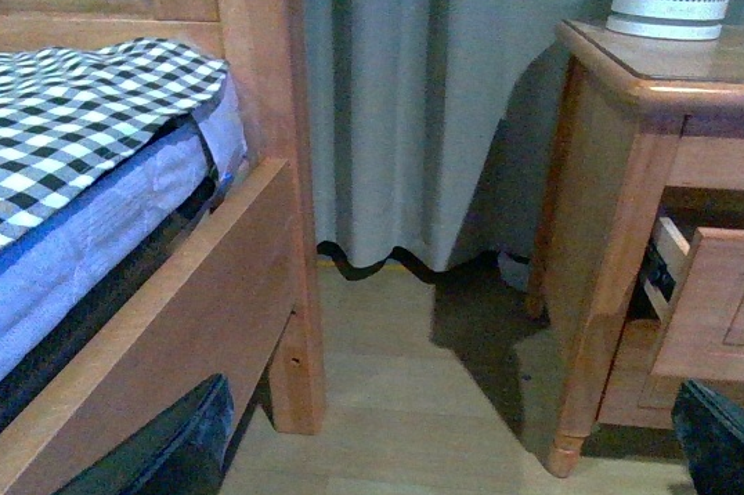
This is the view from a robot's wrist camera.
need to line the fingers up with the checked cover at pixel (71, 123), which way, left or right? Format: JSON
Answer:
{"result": "left"}
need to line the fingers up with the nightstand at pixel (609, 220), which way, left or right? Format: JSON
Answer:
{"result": "right"}
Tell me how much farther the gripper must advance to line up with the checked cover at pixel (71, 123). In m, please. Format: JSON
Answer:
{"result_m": 0.246}
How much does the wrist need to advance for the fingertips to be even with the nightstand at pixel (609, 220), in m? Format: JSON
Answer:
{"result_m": 0.383}
